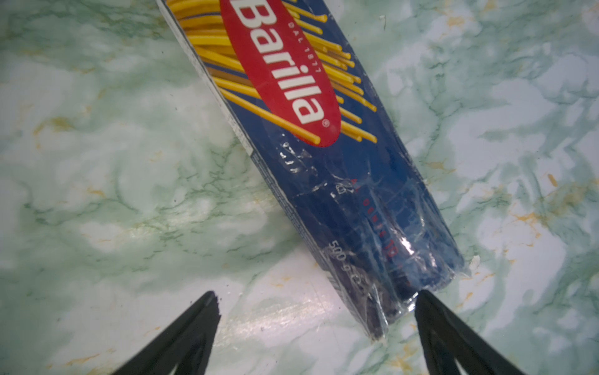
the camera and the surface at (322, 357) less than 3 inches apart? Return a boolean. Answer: false
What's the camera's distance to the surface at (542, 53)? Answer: 6.0 inches
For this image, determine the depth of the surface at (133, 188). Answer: 4.9 inches
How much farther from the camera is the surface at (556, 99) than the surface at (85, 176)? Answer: 1.3 inches
